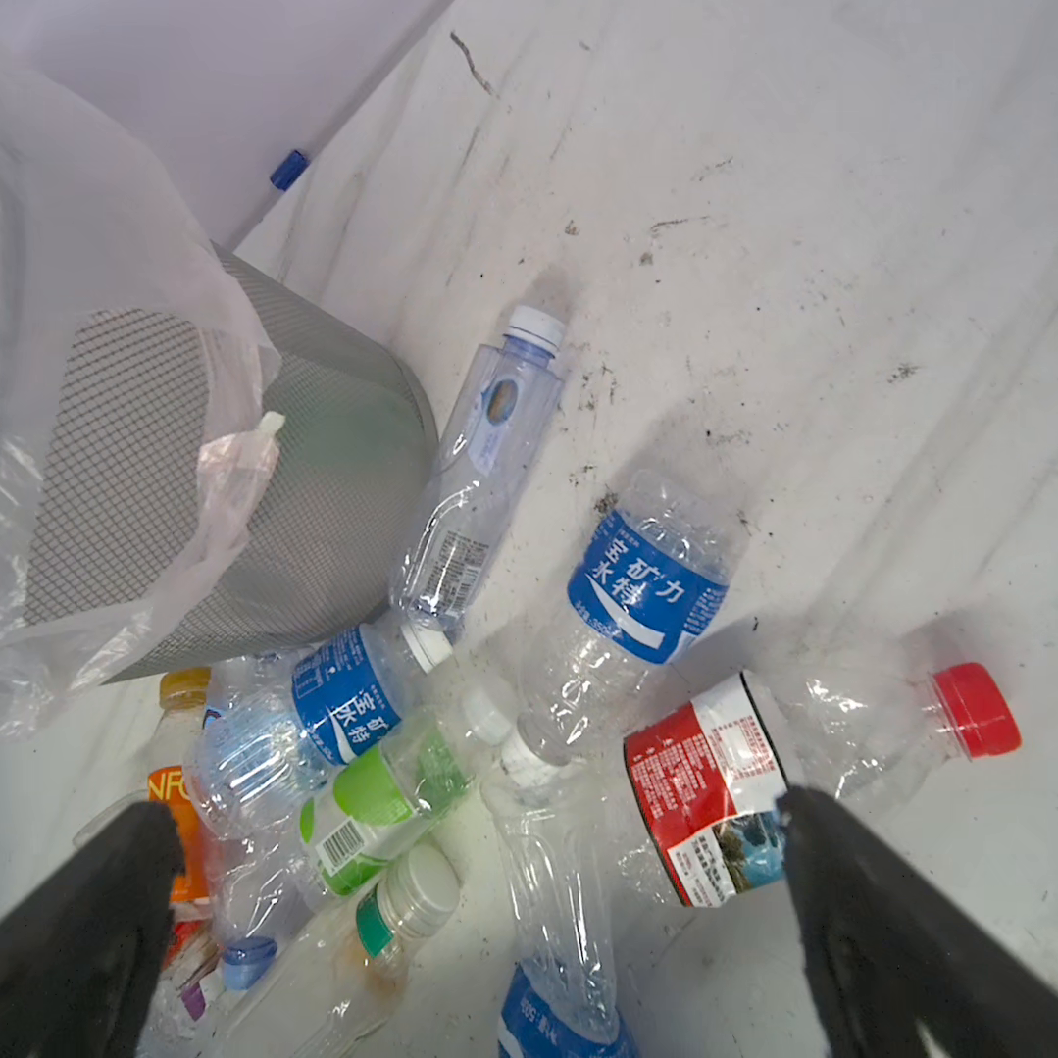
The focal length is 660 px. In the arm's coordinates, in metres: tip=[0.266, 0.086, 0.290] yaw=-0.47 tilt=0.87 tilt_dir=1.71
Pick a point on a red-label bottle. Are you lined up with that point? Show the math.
Red-label bottle: pixel (714, 777)
Going straight down, the gripper lands at: (785, 663)
Gap right in the picture: about -0.026 m
Gap up in the picture: about -0.044 m
Picture right, in the arm's axes = (cos(yaw), sin(yaw)) = (cos(-0.47), sin(-0.47)) = (0.892, -0.453)
Picture up, in the arm's axes = (-sin(yaw), cos(yaw)) = (0.453, 0.892)
Move = gap right * picture right + gap up * picture up = -0.026 * (0.892, -0.453) + (-0.044) * (0.453, 0.892) = (-0.043, -0.027) m
New position = tip + move = (0.266, 0.086) + (-0.043, -0.027) = (0.223, 0.059) m
Distance to move = sqrt((-0.043)^2 + (-0.027)^2) = 0.051 m
Lined up (within 0.02 m)? 0.051 >= 0.02, so no
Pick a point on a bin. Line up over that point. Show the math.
Bin: pixel (255, 451)
Going straight down, the gripper lands at: (785, 663)
Gap right in the picture: about -0.167 m
Gap up in the picture: about 0.087 m
Picture right, in the arm's axes = (cos(yaw), sin(yaw)) = (cos(-0.47), sin(-0.47)) = (0.892, -0.453)
Picture up, in the arm's axes = (-sin(yaw), cos(yaw)) = (0.453, 0.892)
Move = gap right * picture right + gap up * picture up = -0.167 * (0.892, -0.453) + 0.087 * (0.453, 0.892) = (-0.110, 0.153) m
New position = tip + move = (0.266, 0.086) + (-0.110, 0.153) = (0.156, 0.239) m
Distance to move = sqrt((-0.110)^2 + 0.153^2) = 0.188 m
Lined up already (within 0.02 m)? 0.188 >= 0.02, so no
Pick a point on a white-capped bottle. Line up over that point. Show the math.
White-capped bottle: pixel (478, 451)
Going straight down, the gripper lands at: (785, 663)
Gap right in the picture: about -0.143 m
Gap up in the picture: about 0.108 m
Picture right, in the arm's axes = (cos(yaw), sin(yaw)) = (cos(-0.47), sin(-0.47)) = (0.892, -0.453)
Picture up, in the arm's axes = (-sin(yaw), cos(yaw)) = (0.453, 0.892)
Move = gap right * picture right + gap up * picture up = -0.143 * (0.892, -0.453) + 0.108 * (0.453, 0.892) = (-0.079, 0.161) m
New position = tip + move = (0.266, 0.086) + (-0.079, 0.161) = (0.187, 0.247) m
Distance to move = sqrt((-0.079)^2 + 0.161^2) = 0.179 m
Lined up already (within 0.02 m)? 0.179 >= 0.02, so no
